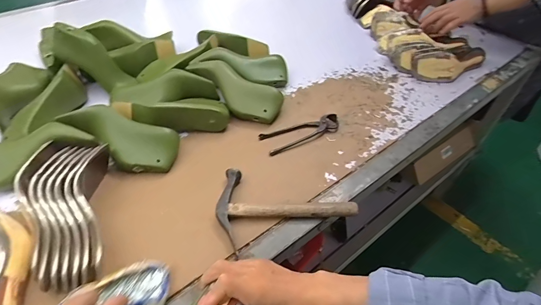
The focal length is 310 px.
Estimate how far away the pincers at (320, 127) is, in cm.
64.8
